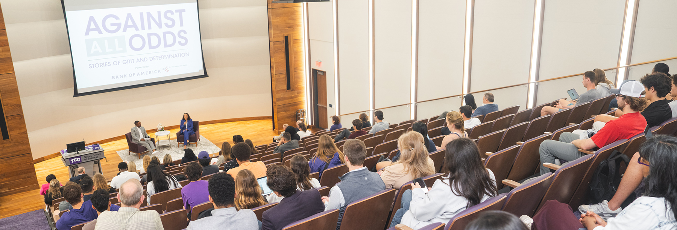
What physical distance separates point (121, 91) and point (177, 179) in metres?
7.49

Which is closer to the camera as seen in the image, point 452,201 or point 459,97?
point 452,201

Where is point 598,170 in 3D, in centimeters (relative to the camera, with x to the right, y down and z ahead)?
(169, 36, 272)

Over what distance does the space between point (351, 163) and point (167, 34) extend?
33.8ft

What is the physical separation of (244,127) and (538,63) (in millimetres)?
9252

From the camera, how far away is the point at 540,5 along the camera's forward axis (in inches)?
280

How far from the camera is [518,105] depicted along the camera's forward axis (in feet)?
22.7

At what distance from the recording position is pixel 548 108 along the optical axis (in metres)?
5.26

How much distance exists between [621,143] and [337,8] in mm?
9719

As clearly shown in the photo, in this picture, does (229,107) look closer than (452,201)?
No

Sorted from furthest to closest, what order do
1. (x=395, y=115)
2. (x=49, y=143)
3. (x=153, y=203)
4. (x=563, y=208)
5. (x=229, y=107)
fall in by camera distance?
(x=229, y=107)
(x=49, y=143)
(x=395, y=115)
(x=153, y=203)
(x=563, y=208)

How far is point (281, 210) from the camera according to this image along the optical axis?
2697mm

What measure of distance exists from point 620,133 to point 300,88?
434 inches

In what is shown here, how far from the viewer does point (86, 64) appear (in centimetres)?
1072

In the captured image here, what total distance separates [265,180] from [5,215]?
7.10m

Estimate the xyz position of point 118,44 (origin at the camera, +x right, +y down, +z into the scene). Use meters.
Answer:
(-5.82, -1.85, 11.07)

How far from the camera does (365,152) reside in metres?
3.23

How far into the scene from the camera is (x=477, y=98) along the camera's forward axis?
756cm

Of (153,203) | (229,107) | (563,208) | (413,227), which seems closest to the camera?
(563,208)

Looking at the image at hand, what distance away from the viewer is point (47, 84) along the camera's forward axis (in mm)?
10508

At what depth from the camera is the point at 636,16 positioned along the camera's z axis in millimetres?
6043

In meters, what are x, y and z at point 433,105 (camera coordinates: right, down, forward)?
(1.90, -0.20, 8.36)
